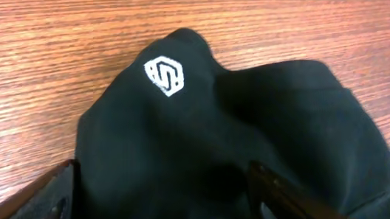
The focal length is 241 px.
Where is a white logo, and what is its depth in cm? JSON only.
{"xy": [164, 76], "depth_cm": 11.8}
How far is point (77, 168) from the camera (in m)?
0.100
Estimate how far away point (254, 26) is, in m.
0.159
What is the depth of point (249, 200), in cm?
9.3
